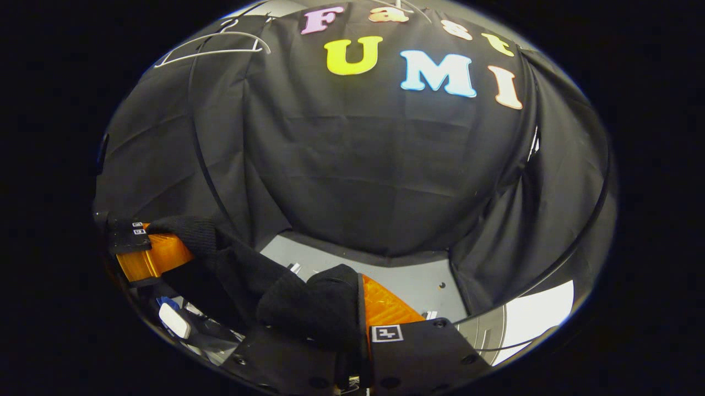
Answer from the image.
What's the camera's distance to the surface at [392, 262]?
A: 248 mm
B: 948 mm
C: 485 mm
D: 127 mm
B
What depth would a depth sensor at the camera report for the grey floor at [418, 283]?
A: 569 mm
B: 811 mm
B
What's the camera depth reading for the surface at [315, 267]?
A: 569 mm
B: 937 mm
B
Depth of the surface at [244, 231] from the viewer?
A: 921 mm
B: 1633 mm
A
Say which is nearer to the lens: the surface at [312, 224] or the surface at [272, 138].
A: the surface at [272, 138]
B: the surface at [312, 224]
A
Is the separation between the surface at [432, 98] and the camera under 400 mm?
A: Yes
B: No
B
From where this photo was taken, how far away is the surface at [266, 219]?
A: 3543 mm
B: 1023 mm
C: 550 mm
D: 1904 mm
B
